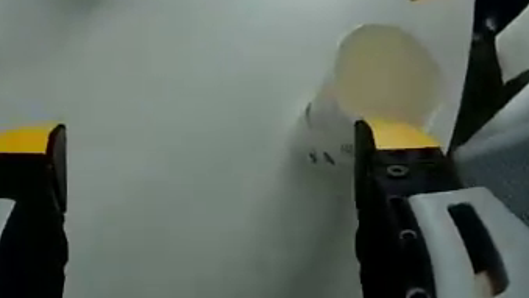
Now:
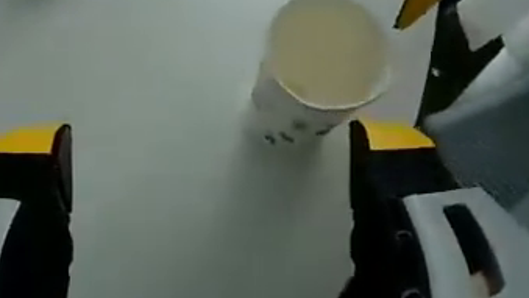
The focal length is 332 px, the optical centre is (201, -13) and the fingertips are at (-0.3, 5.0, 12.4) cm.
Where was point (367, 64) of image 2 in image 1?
[422, 95]
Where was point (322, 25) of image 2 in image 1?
[385, 58]
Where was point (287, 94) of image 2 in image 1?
[344, 118]
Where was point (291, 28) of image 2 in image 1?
[354, 58]
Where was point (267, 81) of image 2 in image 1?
[328, 105]
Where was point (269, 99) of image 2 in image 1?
[325, 121]
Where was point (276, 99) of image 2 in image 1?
[332, 122]
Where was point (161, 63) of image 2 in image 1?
[210, 81]
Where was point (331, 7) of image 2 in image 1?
[393, 40]
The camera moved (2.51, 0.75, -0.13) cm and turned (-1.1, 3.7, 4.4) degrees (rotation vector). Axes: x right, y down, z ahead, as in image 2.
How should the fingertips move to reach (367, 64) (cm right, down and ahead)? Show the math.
Same point in image 1: (422, 95)
Lens distortion: too large to triangulate
Depth by eye ≈ 14.8 cm
Right of the camera ≈ 8.3 cm
Down from the camera ≈ 3.9 cm
Offset = (right, down, depth) - fingertips = (8.3, 3.9, 14.8) - (-0.3, 5.0, 12.4) = (8.6, -1.1, 2.4) cm
Between the fingers? no
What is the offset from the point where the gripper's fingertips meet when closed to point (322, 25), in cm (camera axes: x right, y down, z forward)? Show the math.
Same point in image 1: (385, 58)
Lens distortion: too large to triangulate
Depth by eye ≈ 16.3 cm
Right of the camera ≈ 6.2 cm
Down from the camera ≈ 2.0 cm
Offset = (right, down, depth) - fingertips = (6.2, 2.0, 16.3) - (-0.3, 5.0, 12.4) = (6.5, -3.0, 3.9) cm
Between the fingers? no
